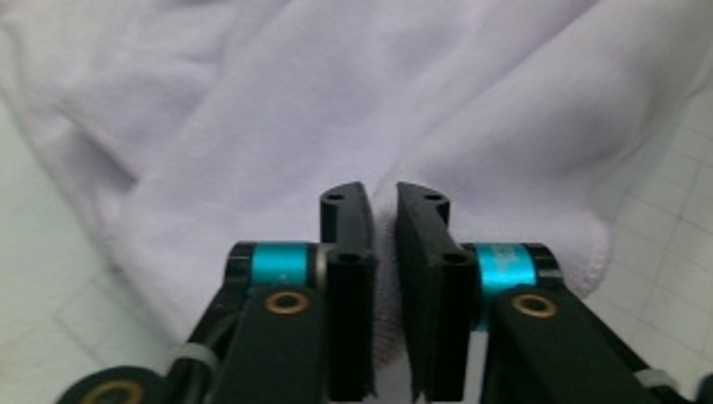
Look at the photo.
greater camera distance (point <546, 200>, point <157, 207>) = point <157, 207>
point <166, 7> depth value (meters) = 0.305
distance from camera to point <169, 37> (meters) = 0.287
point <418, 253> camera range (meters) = 0.086
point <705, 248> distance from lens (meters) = 0.219
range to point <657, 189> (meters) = 0.237
